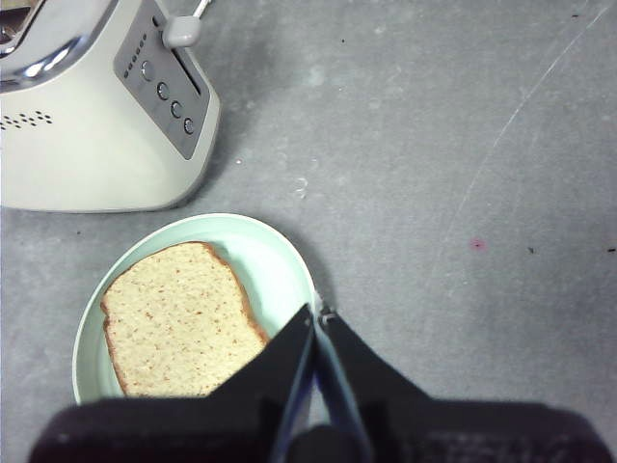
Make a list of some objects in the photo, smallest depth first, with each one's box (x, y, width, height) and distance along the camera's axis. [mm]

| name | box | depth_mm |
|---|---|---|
| white toaster | [0, 0, 220, 212] | 301 |
| bread slice | [101, 242, 166, 154] | 337 |
| light green plate | [72, 213, 243, 190] | 360 |

